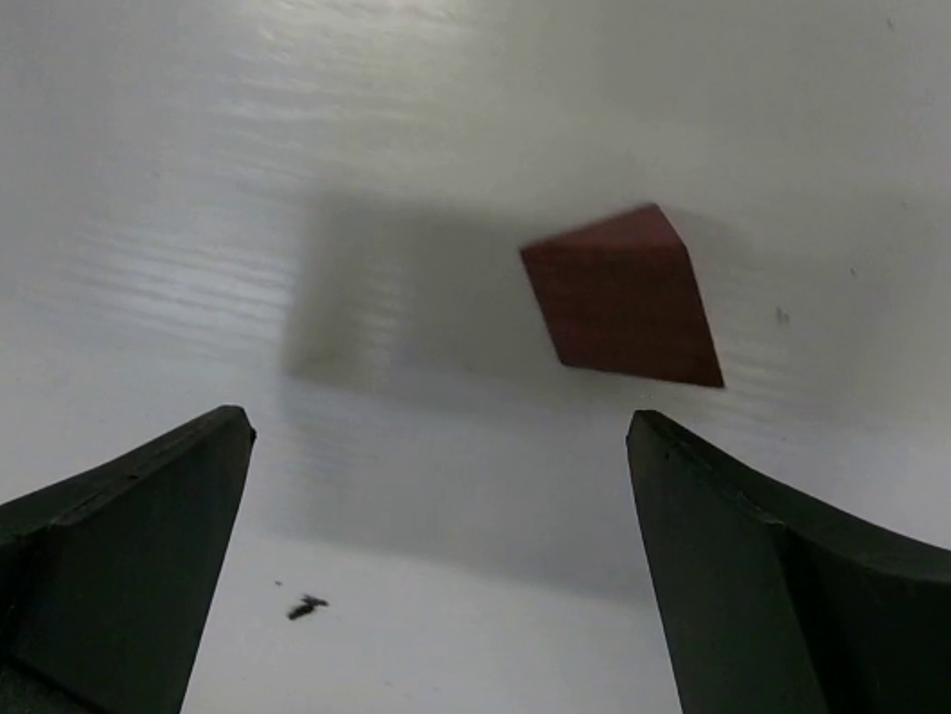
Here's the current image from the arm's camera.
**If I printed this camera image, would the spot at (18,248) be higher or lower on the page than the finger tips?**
The spot at (18,248) is higher in the camera image.

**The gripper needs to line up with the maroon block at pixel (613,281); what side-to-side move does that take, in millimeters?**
Roughly 35 mm right for the maroon block at pixel (613,281).

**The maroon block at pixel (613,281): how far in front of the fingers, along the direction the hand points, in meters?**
About 0.014 m, forward only.

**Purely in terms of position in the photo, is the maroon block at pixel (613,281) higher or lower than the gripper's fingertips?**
The maroon block at pixel (613,281) is higher in the photo.

